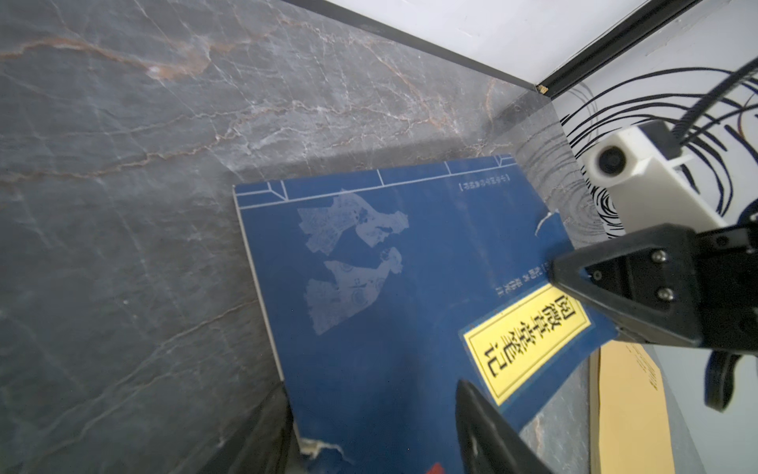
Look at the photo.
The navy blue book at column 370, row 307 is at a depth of 11.3 centimetres.
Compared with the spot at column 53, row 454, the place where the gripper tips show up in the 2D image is higher.
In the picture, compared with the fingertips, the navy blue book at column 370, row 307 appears higher.
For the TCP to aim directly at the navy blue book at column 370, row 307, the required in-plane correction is 0.3 centimetres left and 1.3 centimetres up.
